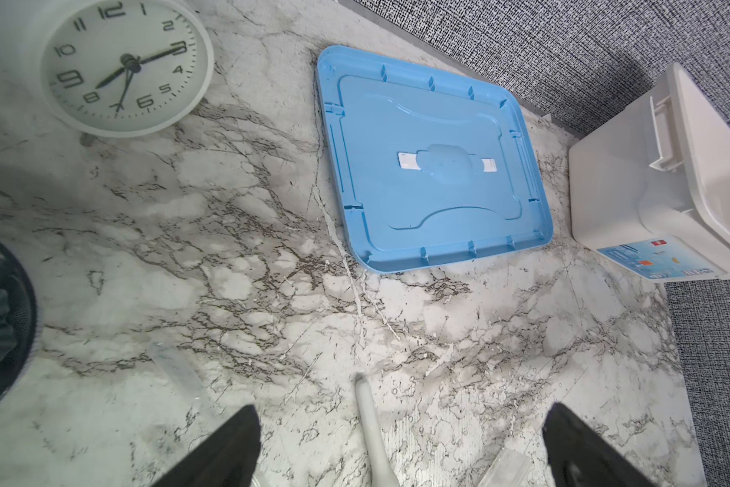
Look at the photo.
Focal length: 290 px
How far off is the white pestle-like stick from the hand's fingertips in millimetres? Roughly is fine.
198 mm
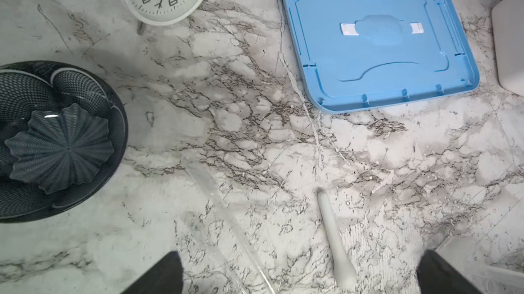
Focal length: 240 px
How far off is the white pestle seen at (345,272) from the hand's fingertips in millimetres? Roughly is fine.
201 mm
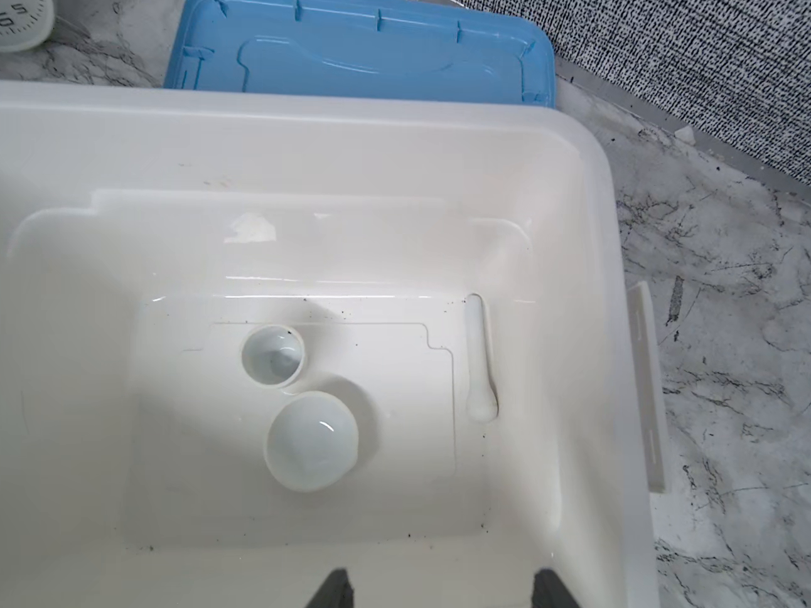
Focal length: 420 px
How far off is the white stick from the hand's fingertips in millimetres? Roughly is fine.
243 mm
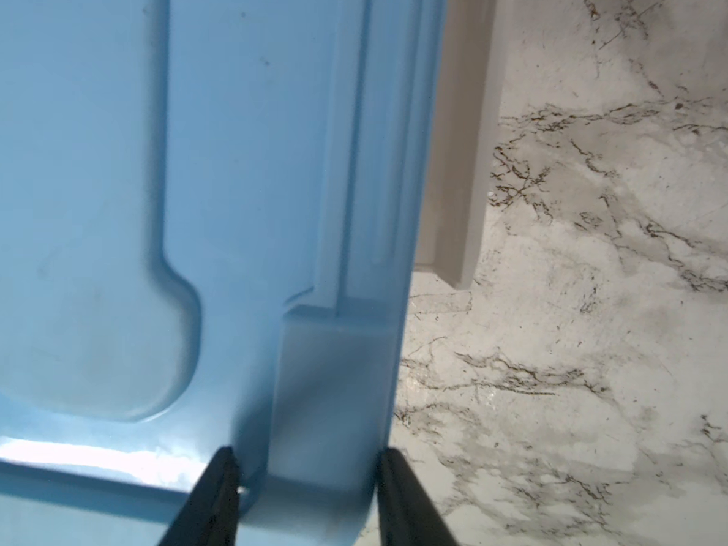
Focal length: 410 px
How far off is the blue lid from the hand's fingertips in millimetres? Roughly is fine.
70 mm
